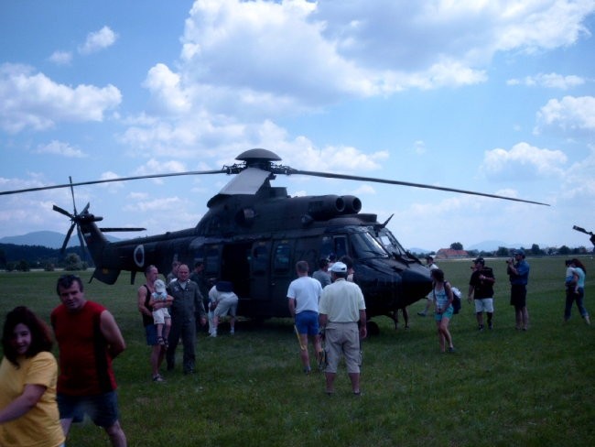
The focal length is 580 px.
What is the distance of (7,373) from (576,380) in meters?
6.80

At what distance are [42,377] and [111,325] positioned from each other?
110 cm

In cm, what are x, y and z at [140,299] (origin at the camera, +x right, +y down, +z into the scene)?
(-232, 113, 853)

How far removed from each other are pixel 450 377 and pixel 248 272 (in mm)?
6988

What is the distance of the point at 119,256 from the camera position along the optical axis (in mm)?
16656

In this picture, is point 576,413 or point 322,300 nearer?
point 576,413

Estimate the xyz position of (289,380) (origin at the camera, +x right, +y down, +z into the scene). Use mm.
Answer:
(-113, 2279, 8391)

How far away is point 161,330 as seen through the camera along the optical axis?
8.59m

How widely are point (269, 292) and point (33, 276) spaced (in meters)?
49.9

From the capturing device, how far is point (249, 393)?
7664 millimetres

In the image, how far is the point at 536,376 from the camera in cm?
786

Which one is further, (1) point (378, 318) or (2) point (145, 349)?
(1) point (378, 318)

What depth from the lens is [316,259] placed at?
488 inches

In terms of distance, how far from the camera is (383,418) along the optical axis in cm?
626

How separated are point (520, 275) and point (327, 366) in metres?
6.37

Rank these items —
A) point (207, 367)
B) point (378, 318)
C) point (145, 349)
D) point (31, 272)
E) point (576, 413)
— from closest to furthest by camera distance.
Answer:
point (576, 413) → point (207, 367) → point (145, 349) → point (378, 318) → point (31, 272)

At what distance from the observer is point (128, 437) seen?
19.6ft

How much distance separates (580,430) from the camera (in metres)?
5.67

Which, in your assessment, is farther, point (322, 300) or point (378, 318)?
point (378, 318)

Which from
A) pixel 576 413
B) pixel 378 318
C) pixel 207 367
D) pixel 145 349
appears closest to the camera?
pixel 576 413

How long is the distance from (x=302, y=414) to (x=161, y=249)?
10122 millimetres

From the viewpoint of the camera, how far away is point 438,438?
564cm

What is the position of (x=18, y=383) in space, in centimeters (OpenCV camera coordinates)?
(-166, 95, 344)
